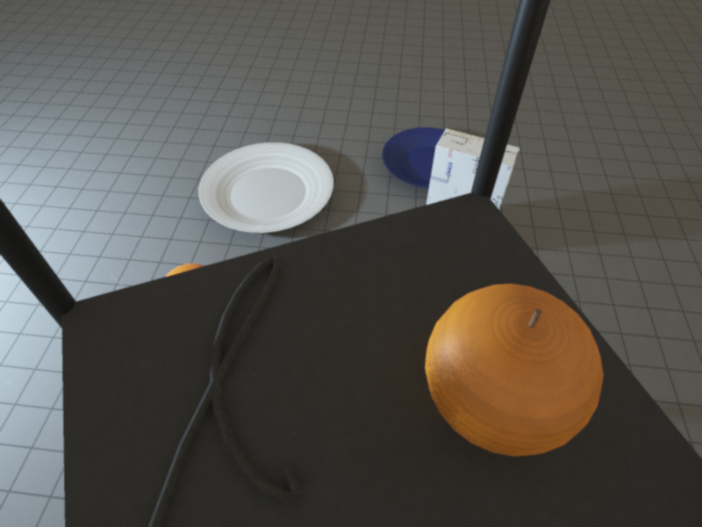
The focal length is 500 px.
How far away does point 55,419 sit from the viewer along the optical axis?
57.4cm

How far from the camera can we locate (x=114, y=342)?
28.0 cm

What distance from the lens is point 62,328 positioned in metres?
0.285

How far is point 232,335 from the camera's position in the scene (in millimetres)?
282

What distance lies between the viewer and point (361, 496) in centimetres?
22.8

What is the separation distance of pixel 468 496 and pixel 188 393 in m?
0.148

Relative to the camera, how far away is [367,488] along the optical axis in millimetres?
231

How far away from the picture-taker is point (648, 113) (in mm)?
967

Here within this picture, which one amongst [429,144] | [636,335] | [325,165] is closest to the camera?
[636,335]

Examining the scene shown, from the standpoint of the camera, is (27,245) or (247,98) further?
(247,98)

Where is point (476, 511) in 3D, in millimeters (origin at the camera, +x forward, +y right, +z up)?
(224, 57, -112)

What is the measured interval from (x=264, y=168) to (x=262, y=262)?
574 millimetres

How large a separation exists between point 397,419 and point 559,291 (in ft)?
0.432

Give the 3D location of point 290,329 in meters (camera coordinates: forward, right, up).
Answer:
(0.285, -0.035, -0.038)

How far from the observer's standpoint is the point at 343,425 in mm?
250

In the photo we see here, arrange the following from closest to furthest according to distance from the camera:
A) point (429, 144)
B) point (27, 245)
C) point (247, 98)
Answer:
point (27, 245) < point (429, 144) < point (247, 98)

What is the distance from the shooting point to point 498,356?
0.199 m

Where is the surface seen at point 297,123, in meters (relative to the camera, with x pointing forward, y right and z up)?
(0.943, -0.103, 0.266)

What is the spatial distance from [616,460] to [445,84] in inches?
36.25

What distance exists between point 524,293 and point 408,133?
2.360ft

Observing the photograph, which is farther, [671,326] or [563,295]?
[671,326]

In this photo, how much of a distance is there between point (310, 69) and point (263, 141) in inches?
10.28

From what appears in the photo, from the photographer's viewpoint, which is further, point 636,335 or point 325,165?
point 325,165
